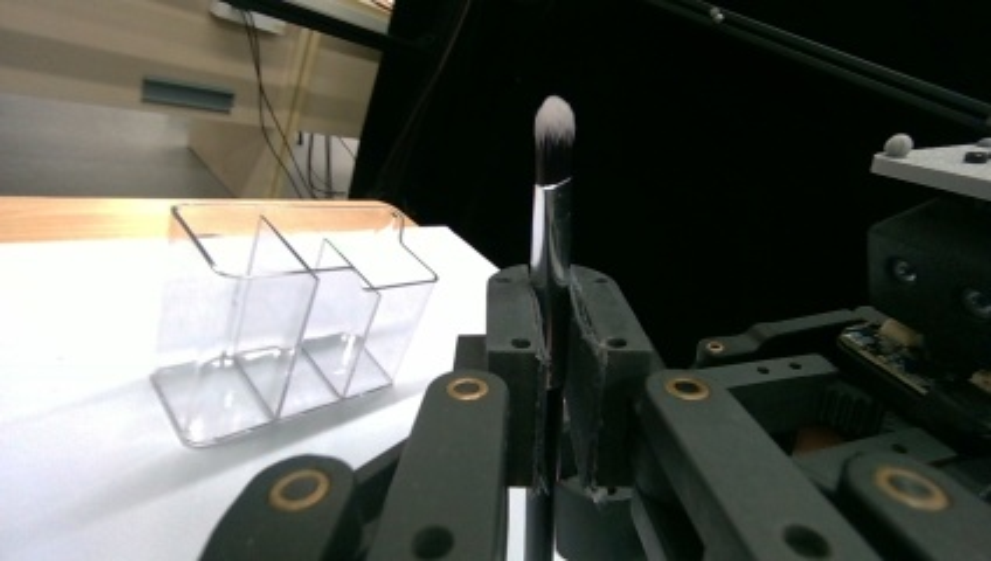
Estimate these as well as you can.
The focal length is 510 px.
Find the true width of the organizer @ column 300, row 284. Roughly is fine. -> around 13 cm
